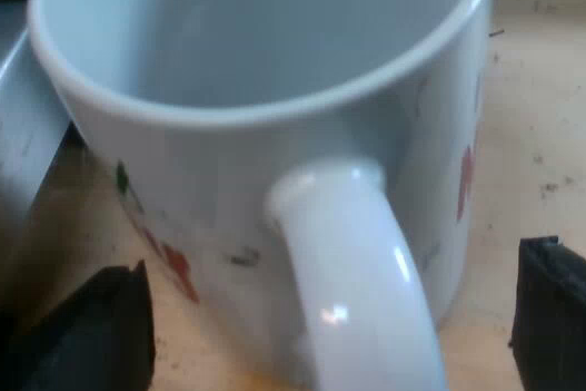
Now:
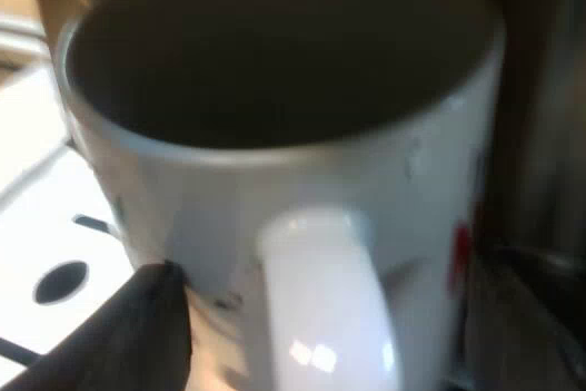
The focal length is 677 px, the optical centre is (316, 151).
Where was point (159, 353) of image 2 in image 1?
on the gripper
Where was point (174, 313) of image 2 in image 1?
on the gripper
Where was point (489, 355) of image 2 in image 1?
on the gripper
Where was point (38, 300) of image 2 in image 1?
out of view
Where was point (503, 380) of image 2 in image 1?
on the gripper
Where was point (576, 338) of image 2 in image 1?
on the gripper
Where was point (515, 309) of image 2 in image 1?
on the gripper
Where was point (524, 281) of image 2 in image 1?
on the gripper
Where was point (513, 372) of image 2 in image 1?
on the gripper
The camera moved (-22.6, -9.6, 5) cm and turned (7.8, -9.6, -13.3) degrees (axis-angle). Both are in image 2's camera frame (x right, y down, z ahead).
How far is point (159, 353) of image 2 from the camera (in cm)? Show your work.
Match in image 1: it moves with the camera, so can't triangulate
Depth: about 10.8 cm
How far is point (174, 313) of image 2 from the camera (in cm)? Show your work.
Match in image 1: it moves with the camera, so can't triangulate
Depth: about 11.3 cm
